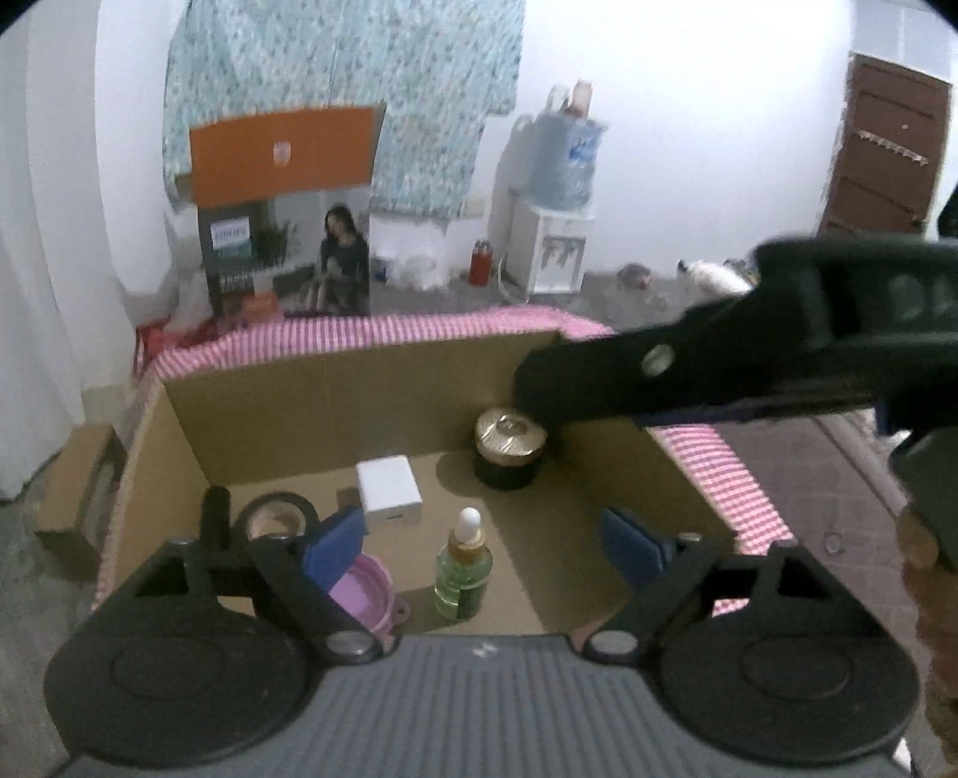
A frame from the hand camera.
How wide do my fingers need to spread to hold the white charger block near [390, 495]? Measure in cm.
4.2
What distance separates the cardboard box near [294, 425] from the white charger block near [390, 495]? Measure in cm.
9.3
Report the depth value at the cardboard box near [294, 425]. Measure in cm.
31.9
